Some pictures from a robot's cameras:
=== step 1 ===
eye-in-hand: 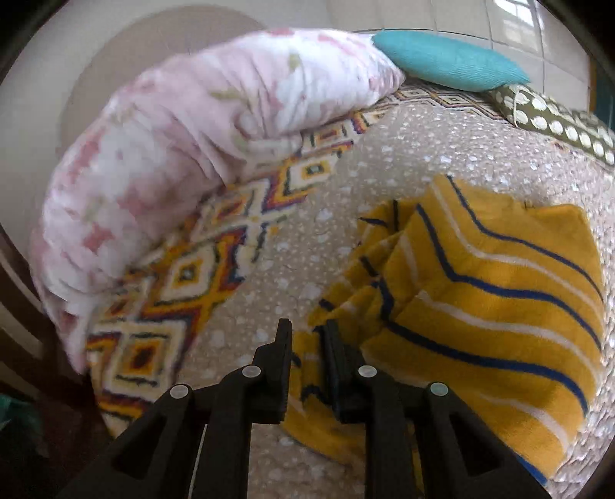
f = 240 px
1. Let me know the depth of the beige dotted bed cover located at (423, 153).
29.3 cm
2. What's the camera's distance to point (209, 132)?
27.7 cm
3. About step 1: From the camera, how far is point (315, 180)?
32.5 cm
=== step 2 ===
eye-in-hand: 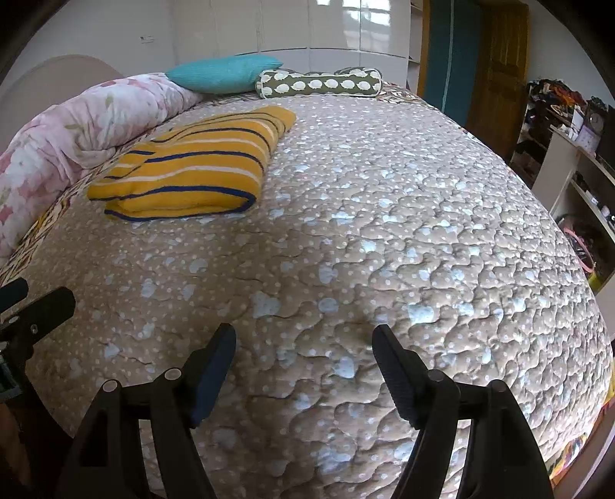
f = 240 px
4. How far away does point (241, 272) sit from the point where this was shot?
16.2 cm
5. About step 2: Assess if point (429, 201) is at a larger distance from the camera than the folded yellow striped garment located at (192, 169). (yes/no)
Yes
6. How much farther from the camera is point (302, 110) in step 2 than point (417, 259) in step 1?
31.4 cm
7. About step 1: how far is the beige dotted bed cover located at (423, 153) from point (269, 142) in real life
24.0 cm
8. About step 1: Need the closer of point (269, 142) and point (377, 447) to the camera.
Point (377, 447)
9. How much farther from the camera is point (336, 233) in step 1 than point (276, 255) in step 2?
7.1 cm
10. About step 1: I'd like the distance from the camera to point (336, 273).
21.4 cm
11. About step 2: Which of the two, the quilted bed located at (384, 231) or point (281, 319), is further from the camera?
The quilted bed located at (384, 231)
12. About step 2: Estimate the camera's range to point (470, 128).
213.0 cm
